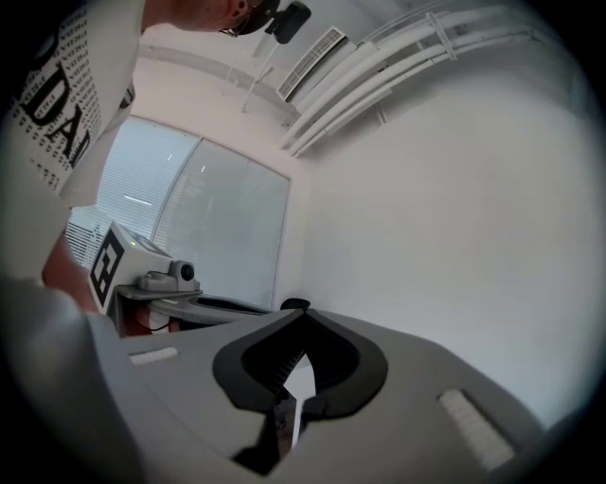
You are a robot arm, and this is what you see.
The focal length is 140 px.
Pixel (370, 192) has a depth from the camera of 104.6cm.
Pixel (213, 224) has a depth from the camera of 106.7cm.
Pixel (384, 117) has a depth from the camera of 102.7cm.
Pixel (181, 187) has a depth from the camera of 93.1cm.
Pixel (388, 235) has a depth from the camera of 86.1cm.
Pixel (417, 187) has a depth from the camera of 75.0cm.
